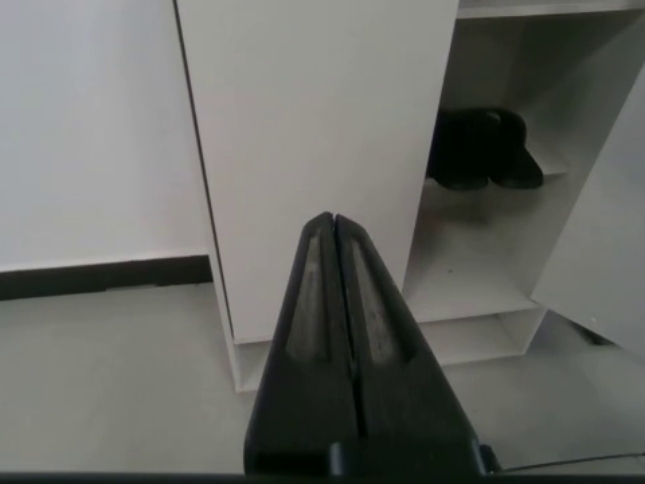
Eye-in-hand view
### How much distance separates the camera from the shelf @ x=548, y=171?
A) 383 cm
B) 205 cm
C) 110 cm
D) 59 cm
D) 59 cm

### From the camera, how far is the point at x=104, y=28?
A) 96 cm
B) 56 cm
B) 56 cm

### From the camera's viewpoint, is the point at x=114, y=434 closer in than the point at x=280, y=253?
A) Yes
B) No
B) No

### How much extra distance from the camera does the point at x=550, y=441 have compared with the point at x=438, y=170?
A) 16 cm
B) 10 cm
B) 10 cm

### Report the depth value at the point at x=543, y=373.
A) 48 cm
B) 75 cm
B) 75 cm

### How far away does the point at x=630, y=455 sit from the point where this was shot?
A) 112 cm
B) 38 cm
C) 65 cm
C) 65 cm

